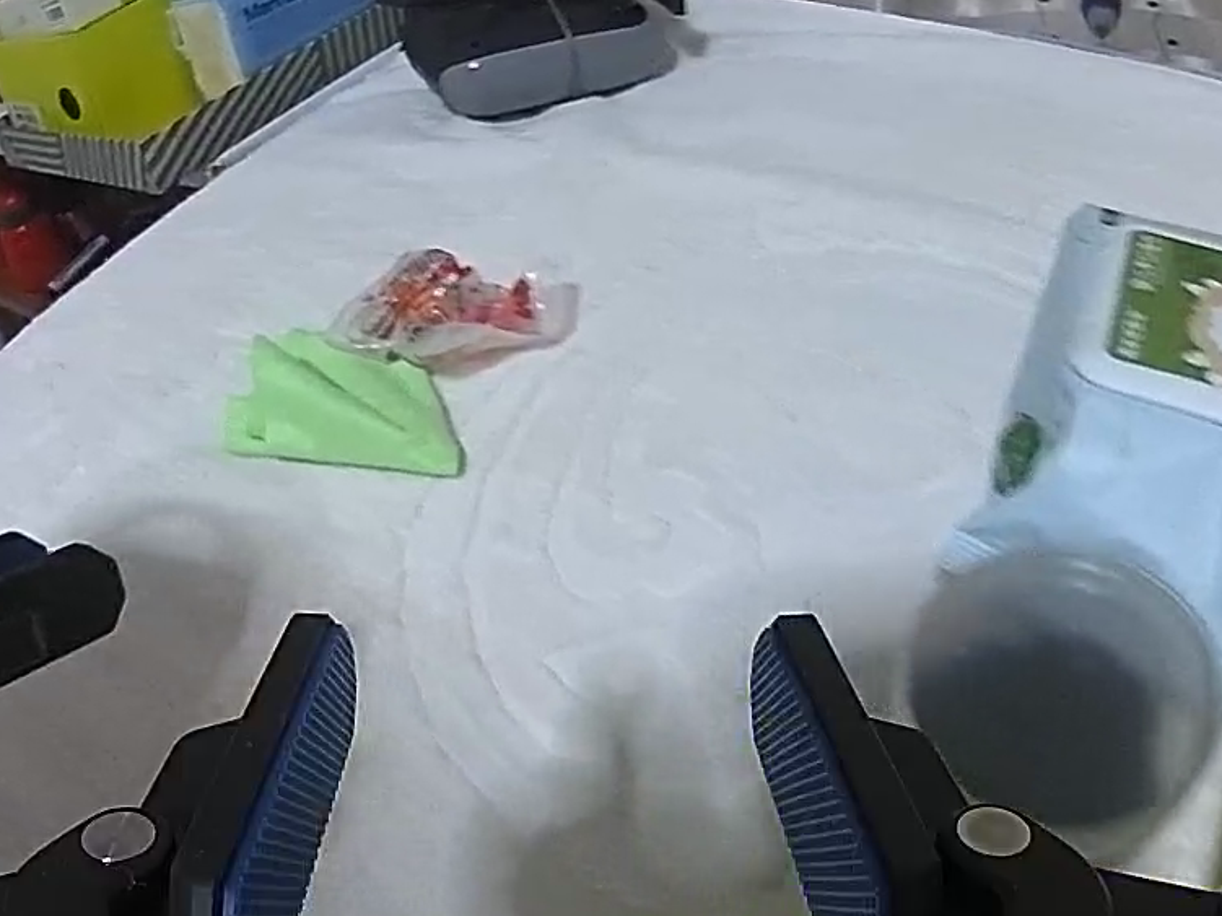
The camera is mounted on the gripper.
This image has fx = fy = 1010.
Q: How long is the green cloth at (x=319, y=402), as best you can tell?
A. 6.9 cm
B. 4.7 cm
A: A
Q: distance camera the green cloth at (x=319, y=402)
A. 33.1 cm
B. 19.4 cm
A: A
